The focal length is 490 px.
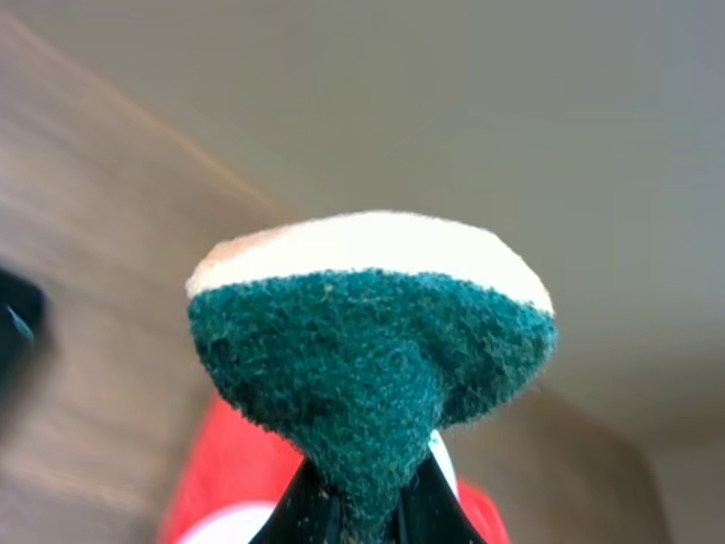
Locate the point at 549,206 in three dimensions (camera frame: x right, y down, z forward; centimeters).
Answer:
(21.7, -7.6, 56.5)

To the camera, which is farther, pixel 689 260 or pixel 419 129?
pixel 689 260

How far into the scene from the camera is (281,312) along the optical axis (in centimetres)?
6.6

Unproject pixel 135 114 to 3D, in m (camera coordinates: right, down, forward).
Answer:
(-0.245, -0.170, 0.531)

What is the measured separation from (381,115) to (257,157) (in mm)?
156

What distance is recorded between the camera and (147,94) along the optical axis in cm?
52.7

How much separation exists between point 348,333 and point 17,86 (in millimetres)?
531

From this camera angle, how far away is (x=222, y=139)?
21.93 inches

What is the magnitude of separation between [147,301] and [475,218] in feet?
1.22

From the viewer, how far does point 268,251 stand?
0.07m

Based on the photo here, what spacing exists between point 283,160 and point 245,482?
34.2 centimetres

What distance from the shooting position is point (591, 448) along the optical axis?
863mm

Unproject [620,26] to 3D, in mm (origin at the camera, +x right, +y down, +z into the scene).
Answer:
(222, -212, 416)

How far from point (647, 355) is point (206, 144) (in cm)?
70.6

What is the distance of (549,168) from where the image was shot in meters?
0.53

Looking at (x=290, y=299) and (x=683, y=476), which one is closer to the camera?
(x=290, y=299)

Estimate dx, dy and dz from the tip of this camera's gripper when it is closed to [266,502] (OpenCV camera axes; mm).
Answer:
(-83, 164, 325)

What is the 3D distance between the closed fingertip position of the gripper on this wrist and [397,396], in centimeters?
3.2

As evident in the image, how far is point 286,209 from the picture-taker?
61.8 cm

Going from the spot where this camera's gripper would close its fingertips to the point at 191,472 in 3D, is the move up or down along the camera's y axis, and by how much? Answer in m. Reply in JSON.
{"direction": "down", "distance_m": 0.126}

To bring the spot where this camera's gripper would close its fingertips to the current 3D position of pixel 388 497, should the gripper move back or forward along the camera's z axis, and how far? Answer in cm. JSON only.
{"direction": "back", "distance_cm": 3.1}

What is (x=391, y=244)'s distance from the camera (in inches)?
2.63

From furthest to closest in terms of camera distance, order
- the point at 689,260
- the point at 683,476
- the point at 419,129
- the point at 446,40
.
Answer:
the point at 683,476 > the point at 689,260 > the point at 419,129 > the point at 446,40

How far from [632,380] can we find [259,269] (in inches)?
34.79

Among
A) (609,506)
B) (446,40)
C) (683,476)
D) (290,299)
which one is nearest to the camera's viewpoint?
(290,299)

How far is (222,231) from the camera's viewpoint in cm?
53.5

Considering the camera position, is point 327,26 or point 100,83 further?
point 100,83
